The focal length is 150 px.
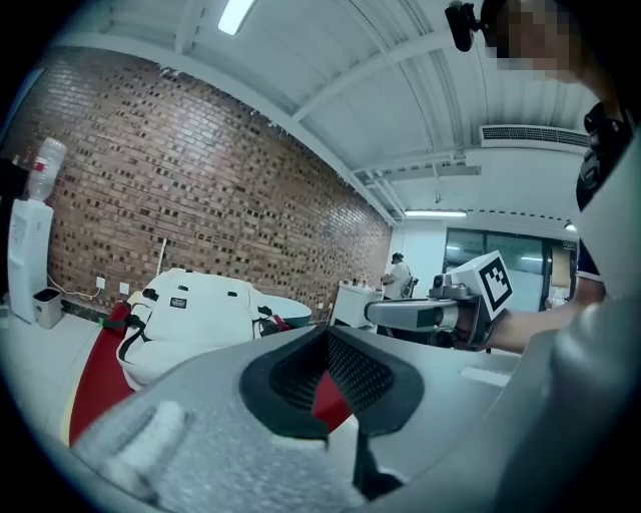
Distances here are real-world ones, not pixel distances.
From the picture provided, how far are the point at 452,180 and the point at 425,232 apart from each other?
1636mm

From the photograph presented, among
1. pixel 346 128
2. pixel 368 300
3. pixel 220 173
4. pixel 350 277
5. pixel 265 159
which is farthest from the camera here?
pixel 350 277

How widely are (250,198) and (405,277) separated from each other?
2311mm

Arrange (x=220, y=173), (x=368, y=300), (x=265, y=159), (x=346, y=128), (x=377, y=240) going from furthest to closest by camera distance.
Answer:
(x=377, y=240), (x=368, y=300), (x=346, y=128), (x=265, y=159), (x=220, y=173)

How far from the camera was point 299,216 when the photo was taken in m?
1.842

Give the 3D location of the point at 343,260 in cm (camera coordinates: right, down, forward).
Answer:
(34.8, 13.5, 253.8)

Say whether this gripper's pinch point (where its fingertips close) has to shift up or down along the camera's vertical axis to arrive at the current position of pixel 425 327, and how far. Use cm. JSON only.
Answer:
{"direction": "down", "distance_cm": 2.4}

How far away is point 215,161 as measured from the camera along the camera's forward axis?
1.098m

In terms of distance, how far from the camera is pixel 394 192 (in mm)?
2533

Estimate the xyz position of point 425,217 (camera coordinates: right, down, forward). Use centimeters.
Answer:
(259.0, -86.2, 335.0)

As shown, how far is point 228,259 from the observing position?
4.330ft

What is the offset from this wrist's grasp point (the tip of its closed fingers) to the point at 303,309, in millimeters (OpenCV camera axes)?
(-203, 550, 1421)

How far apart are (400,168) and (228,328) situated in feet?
9.724

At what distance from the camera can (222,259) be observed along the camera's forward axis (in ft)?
4.206

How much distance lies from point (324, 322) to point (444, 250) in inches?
123.94

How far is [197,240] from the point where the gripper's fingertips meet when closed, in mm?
1493

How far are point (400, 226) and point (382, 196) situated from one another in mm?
1116

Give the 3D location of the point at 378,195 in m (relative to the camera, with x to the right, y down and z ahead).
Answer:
(1.255, -1.272, 3.194)

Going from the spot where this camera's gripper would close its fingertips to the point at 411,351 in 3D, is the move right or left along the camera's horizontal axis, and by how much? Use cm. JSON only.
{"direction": "right", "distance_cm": 3.6}

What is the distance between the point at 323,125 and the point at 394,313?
248.7cm

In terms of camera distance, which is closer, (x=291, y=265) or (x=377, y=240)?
(x=291, y=265)

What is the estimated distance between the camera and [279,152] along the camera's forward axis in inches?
60.01

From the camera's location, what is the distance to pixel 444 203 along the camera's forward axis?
2680mm

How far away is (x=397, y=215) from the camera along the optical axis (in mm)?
3724

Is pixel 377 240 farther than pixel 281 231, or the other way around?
pixel 377 240

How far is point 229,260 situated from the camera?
1.327 metres

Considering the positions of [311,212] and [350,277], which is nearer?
[311,212]
